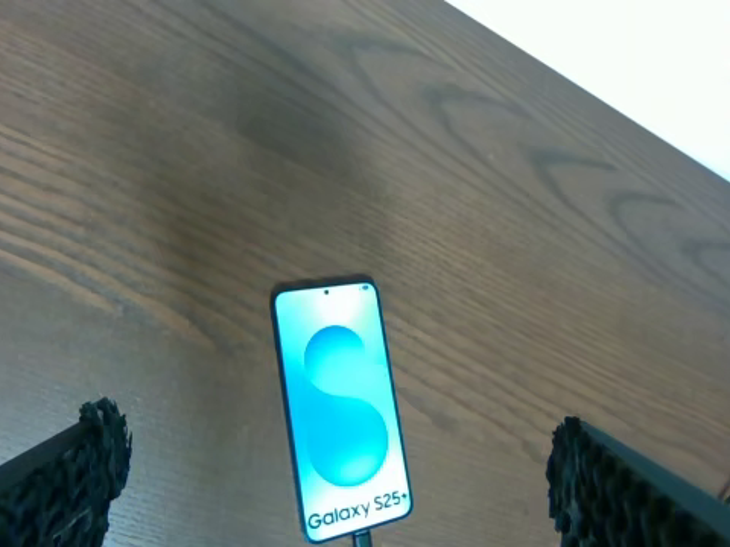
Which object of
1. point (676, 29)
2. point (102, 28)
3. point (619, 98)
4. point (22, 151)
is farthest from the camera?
point (619, 98)

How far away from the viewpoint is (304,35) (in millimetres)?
375

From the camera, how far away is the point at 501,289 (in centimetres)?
40.1

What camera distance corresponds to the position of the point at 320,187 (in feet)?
1.160

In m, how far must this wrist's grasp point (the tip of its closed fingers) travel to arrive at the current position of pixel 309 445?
0.224

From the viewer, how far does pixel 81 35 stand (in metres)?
0.306

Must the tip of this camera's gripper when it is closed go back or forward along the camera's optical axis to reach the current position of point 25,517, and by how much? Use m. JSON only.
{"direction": "back", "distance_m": 0.023}

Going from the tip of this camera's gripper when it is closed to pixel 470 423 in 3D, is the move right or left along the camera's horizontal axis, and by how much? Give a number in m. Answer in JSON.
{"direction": "right", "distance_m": 0.083}

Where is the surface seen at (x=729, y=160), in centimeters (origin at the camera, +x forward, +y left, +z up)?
(53.2, -37.9, 11.8)

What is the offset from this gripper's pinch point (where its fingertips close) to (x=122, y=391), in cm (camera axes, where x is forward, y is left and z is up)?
(18.1, 13.3, -3.4)

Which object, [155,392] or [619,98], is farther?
[619,98]

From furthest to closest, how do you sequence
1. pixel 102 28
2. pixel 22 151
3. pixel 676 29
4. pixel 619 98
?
pixel 619 98 > pixel 676 29 > pixel 102 28 > pixel 22 151

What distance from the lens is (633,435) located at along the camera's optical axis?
426mm

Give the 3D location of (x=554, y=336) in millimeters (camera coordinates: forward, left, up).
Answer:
(413, -154, -52)

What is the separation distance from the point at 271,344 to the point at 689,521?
270 mm

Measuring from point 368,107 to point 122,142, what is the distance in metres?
0.182

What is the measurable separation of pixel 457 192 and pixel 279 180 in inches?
5.79

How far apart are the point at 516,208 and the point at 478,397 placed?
16.2cm

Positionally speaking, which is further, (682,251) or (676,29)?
(682,251)

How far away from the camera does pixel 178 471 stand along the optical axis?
27.9 cm

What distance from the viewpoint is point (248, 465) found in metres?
0.296

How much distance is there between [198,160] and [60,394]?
0.164m

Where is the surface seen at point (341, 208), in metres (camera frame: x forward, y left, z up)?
(0.357, 0.018, 0.047)

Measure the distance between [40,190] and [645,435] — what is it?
493 millimetres

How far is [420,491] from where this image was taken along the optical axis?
338 mm

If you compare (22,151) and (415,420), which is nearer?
(22,151)

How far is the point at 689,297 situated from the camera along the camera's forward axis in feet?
1.617
